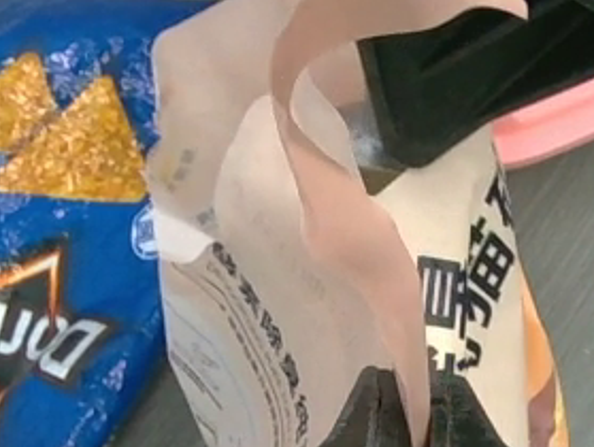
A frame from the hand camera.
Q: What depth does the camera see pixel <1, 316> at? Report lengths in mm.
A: Approximately 434 mm.
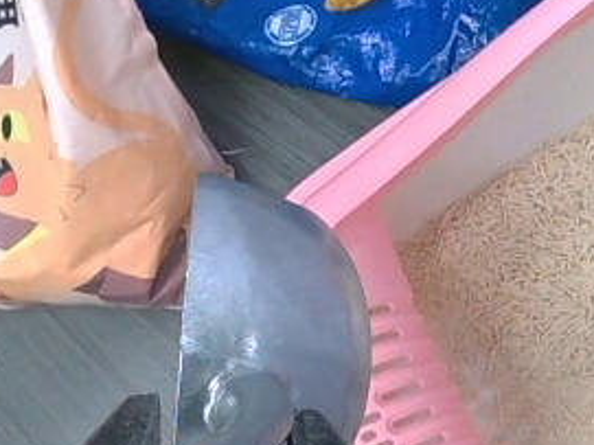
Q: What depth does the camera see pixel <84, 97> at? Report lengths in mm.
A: Approximately 389 mm.
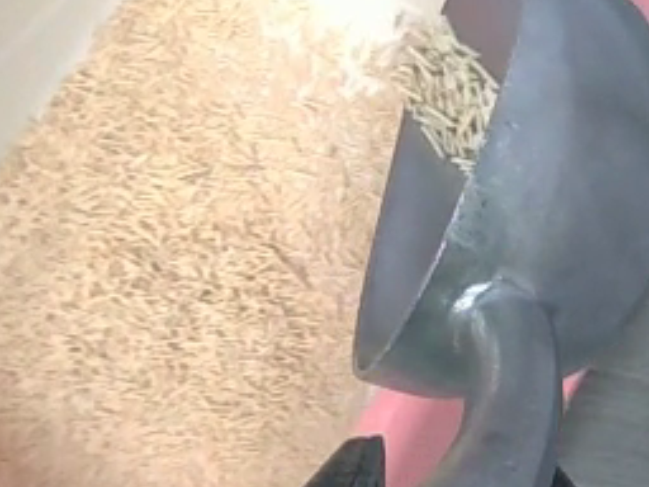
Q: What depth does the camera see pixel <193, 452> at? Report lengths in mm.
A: Approximately 409 mm.
